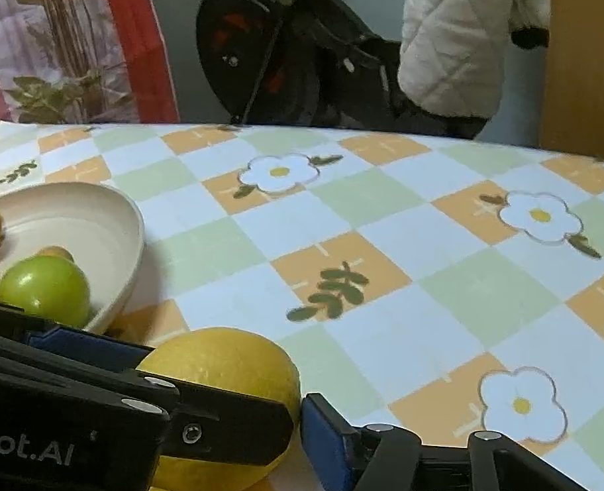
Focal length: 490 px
Pick the farther one: the spot at (263, 44) or the spot at (28, 437). spot at (263, 44)
distance from camera to the spot at (356, 221) in centimetres? Roughly is fine. Leave out the unit. 29
Which of the spot at (287, 335) and the spot at (566, 103) is the camera farther from? spot at (566, 103)
Check whether the distance from the camera to the spot at (565, 301) exceeds 41 cm. True or false? false
